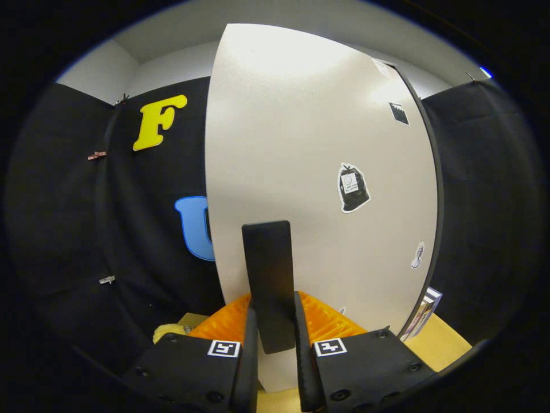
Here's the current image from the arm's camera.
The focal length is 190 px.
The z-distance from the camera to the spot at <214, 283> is 67 centimeters.
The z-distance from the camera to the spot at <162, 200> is 65 centimeters.
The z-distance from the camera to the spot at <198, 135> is 66 centimeters.
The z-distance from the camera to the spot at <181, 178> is 66 centimeters.
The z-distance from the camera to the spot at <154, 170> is 65 centimeters.
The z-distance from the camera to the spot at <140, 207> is 64 centimeters.
